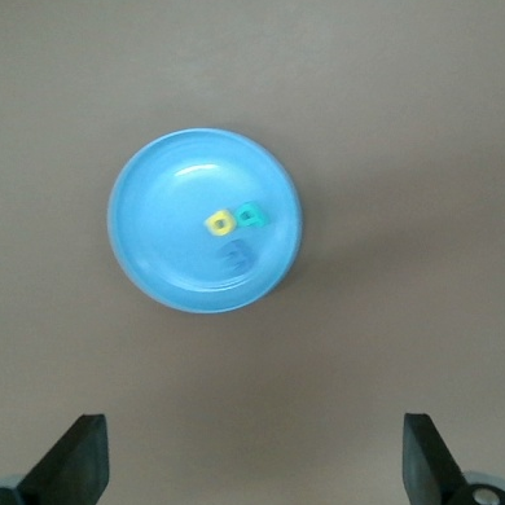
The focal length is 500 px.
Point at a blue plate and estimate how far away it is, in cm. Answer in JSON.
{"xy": [205, 216], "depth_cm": 54.0}
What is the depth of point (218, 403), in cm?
59.6
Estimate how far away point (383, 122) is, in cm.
53.1
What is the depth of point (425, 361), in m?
0.59
